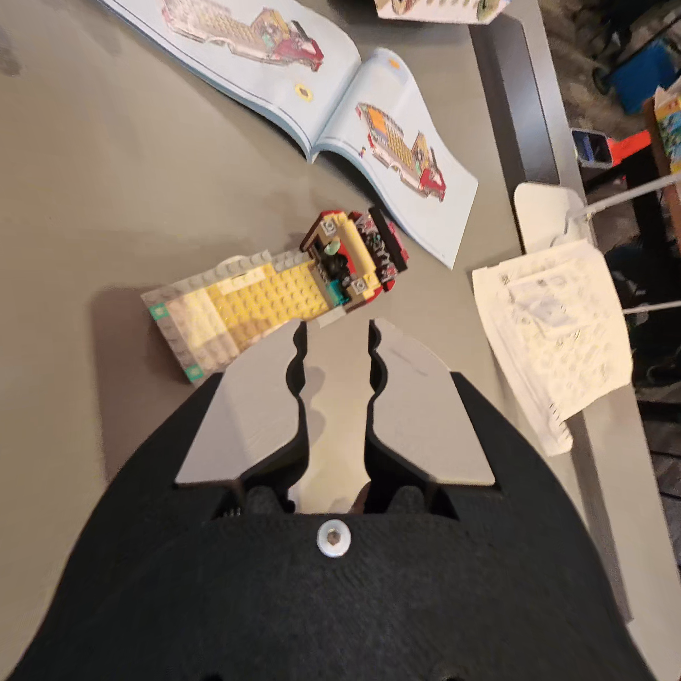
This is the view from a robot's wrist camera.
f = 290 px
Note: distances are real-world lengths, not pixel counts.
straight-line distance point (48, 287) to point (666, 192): 68.8 inches
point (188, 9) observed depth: 8.5 inches
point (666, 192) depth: 42.3 inches
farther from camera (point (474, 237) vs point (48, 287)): point (474, 237)
